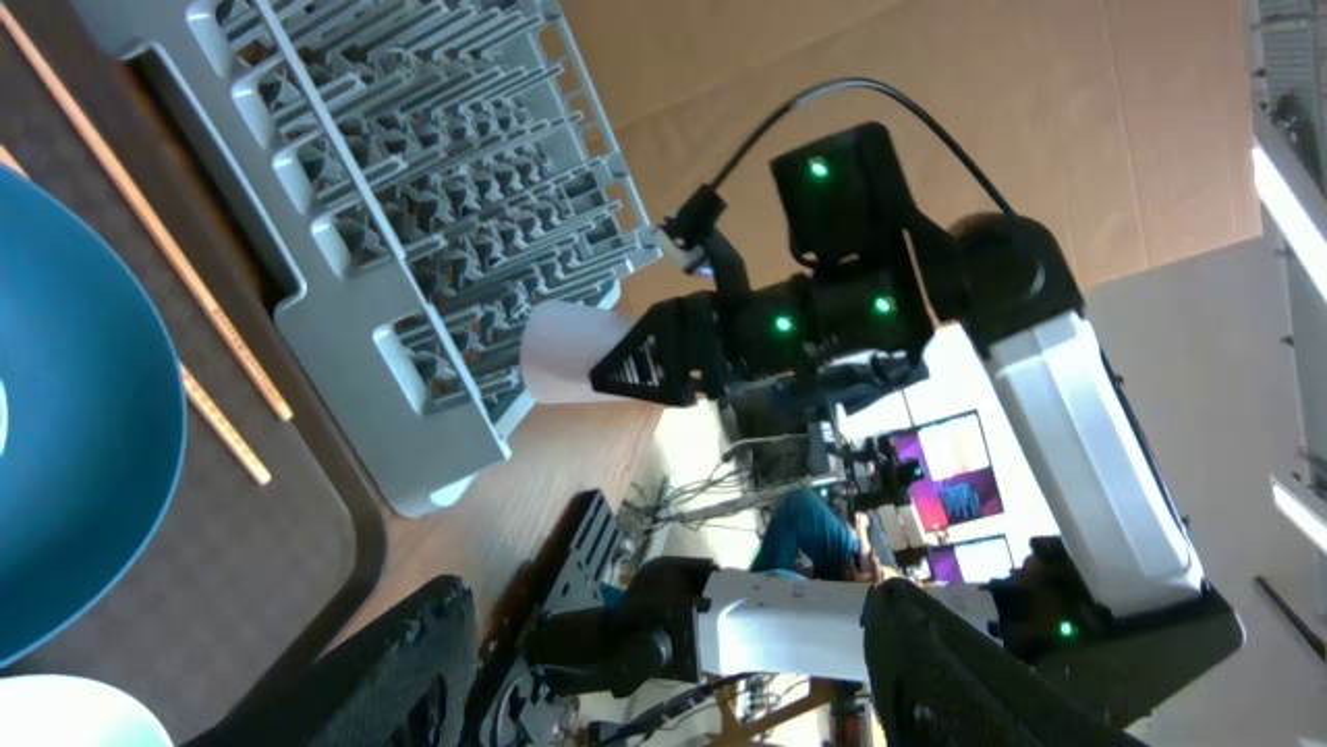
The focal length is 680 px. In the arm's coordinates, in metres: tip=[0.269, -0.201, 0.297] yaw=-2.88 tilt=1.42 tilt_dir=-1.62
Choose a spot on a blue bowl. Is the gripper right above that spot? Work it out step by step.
Blue bowl: at (90, 364)
Where the gripper would land: left of the image
Gap right in the image ≈ -0.007 m, ignoring height (the point only appears right of the landing spot because of the viewpoint)
Gap up in the image ≈ 0.160 m
Image right, in the arm's axes = (cos(yaw), sin(yaw)) = (cos(-2.88), sin(-2.88)) = (-0.966, -0.259)
Image up, in the arm's axes = (-sin(yaw), cos(yaw)) = (0.259, -0.966)
Move = gap right · image right + gap up · image up = -0.007 · (-0.966, -0.259) + 0.160 · (0.259, -0.966) = (0.048, -0.153) m
Goal = tip + move = (0.269, -0.201) + (0.048, -0.153) = (0.317, -0.354) m
Length of the move = √(0.048² + (-0.153)²) = 0.160 m
Lined up (within 0.02 m)? 0.160 ≥ 0.02, so no
